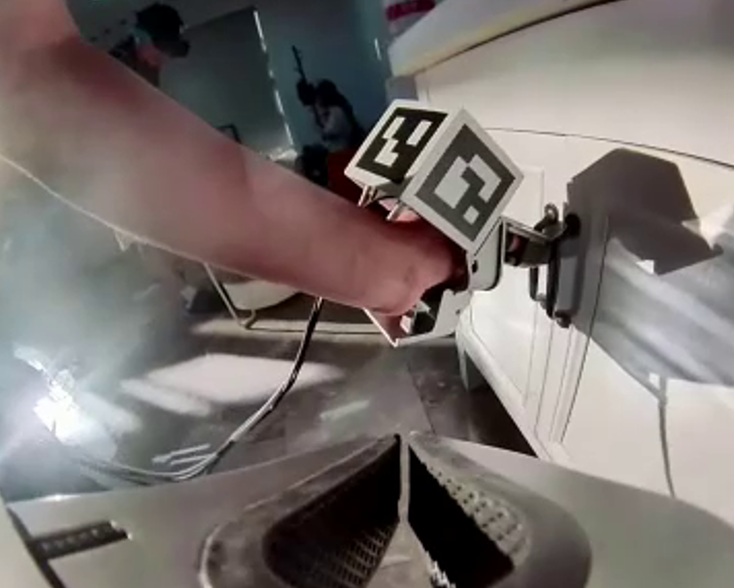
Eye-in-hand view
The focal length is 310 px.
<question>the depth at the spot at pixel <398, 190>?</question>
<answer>16.3 cm</answer>
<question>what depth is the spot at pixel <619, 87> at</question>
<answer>13.5 cm</answer>
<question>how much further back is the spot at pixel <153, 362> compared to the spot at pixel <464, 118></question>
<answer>126.6 cm</answer>
